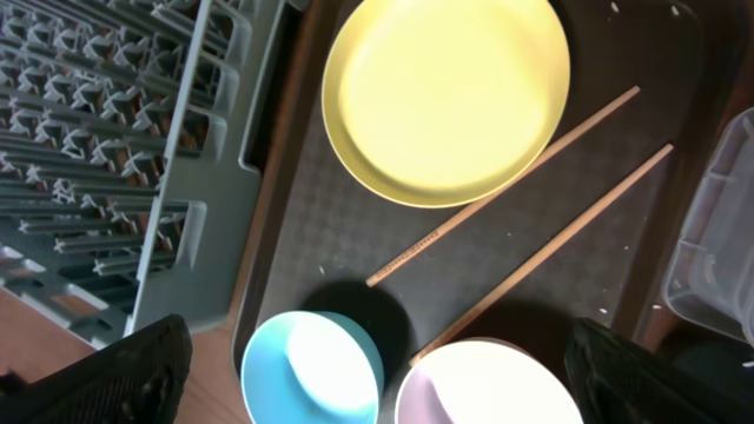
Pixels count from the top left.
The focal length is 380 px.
<question>What left-right shift would put the TCP in line with the dark brown tray at column 331, row 230? Round it. Use a full sentence.</question>
<answer>The lateral shift required before the jaws line up with the dark brown tray at column 331, row 230 is 4 centimetres left.</answer>
<question>What tool-frame translation puts the tip on the blue bowl at column 312, row 375? Round it. Use a full sentence.</question>
<answer>The arm brings its fingertips to the blue bowl at column 312, row 375 by translating the gripper 5 centimetres left, 20 centimetres down and 17 centimetres forward.</answer>
<question>To get the tool pointing straight at the chopstick at column 616, row 104, which way do I go and by how much? Round it. Use a full sentence.</question>
<answer>The planar move that aligns the end effector with the chopstick at column 616, row 104 is 16 centimetres right and 3 centimetres up.</answer>
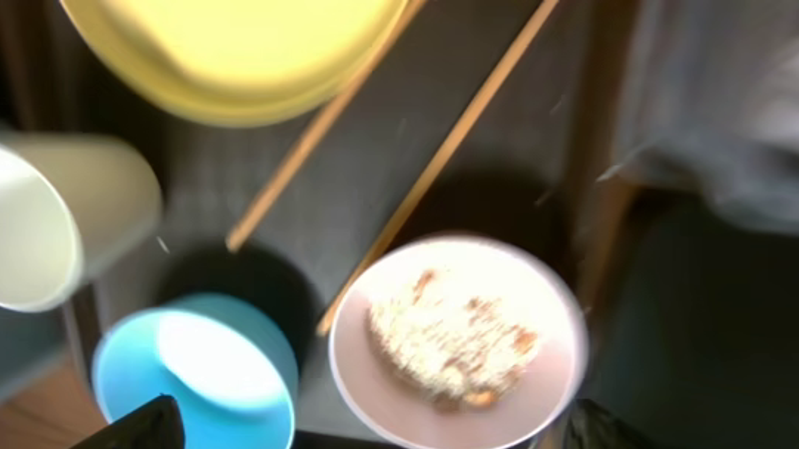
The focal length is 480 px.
<question>What left-right shift would put the TCP in line with the blue bowl at column 239, row 440? Round it. Use a full sentence.</question>
<answer>The lateral shift required before the jaws line up with the blue bowl at column 239, row 440 is 8 centimetres left.</answer>
<question>What tool-frame translation puts the tip on the wooden chopstick at column 527, row 34? Round it. Use a full sentence.</question>
<answer>The arm brings its fingertips to the wooden chopstick at column 527, row 34 by translating the gripper 7 centimetres right, 8 centimetres up and 17 centimetres forward.</answer>
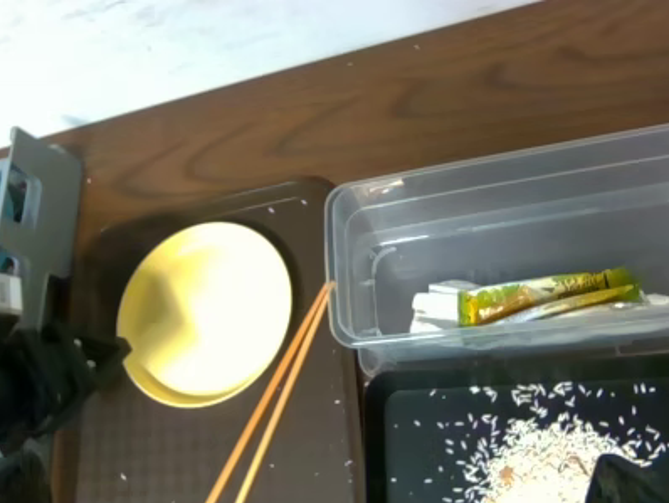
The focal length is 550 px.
<question>What left-right shift would put the TCP in line with the green-and-yellow wrapper at column 489, row 303? Round it. Use a full sentence.</question>
<answer>The lateral shift required before the jaws line up with the green-and-yellow wrapper at column 489, row 303 is 14 centimetres right.</answer>
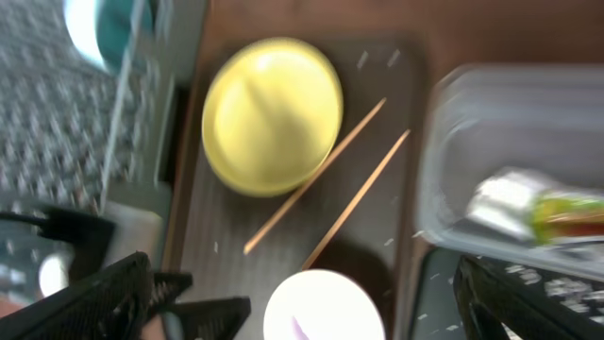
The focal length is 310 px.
<question>What left-right shift would put the TCP in line with the wooden chopstick at column 382, row 164? Round it. Use a full sentence.</question>
<answer>The lateral shift required before the jaws line up with the wooden chopstick at column 382, row 164 is 9 centimetres right.</answer>
